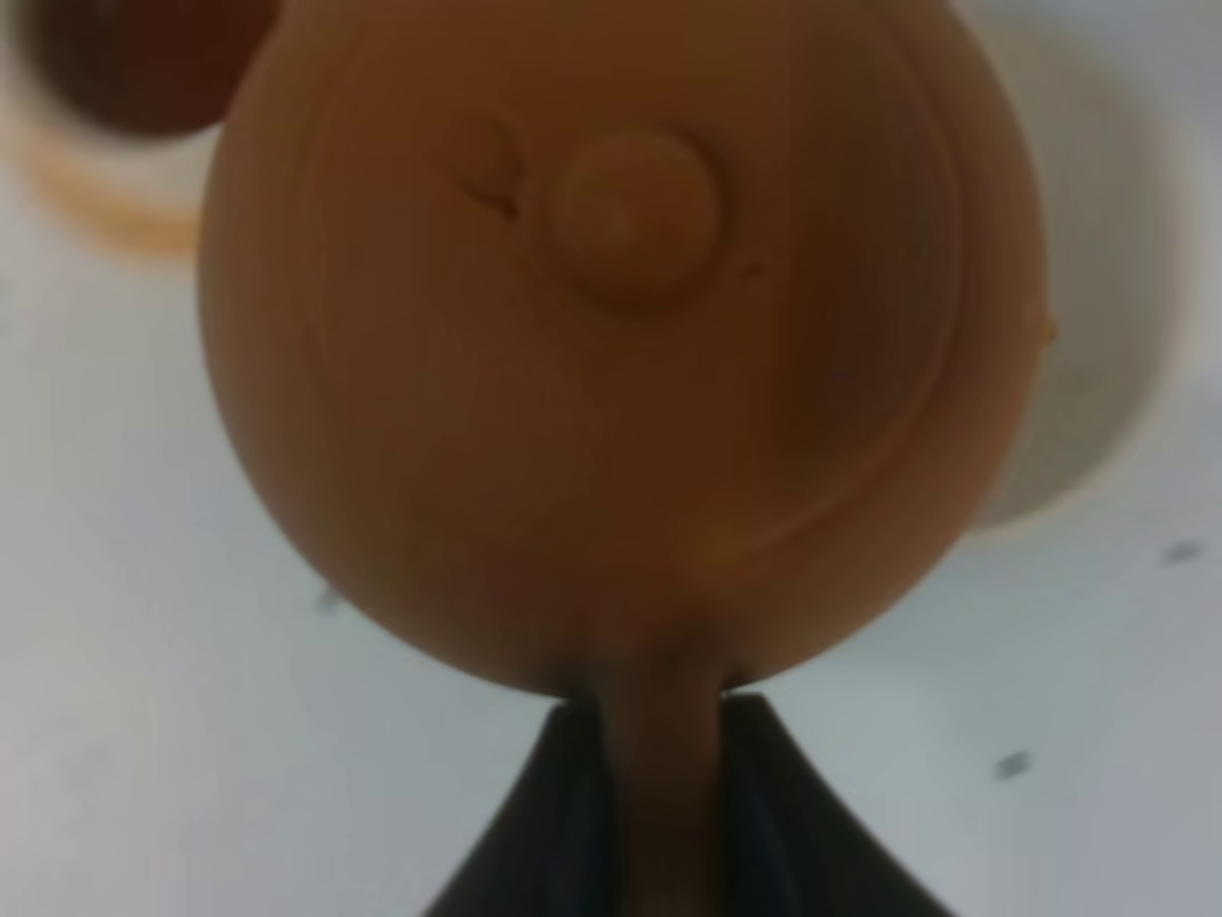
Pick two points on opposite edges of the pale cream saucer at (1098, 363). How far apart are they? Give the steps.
Actual size ≈ 9.6 cm
Edge pixels: (1073, 49), (1078, 485)
Size in the image = √((1078 − 1073)² + (485 − 49)²) = 436 px
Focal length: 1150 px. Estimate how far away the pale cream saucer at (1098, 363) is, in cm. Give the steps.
Distance from the camera = focal length × actual size / size in the image = 1150 × 9.6 / 436 = 25.3 cm
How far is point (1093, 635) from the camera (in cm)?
26.6
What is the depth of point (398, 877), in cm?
24.6
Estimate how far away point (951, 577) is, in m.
0.262
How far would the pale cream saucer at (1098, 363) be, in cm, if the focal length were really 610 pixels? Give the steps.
Distance from the camera = focal length × actual size / size in the image = 610 × 9.6 / 436 = 13.4 cm
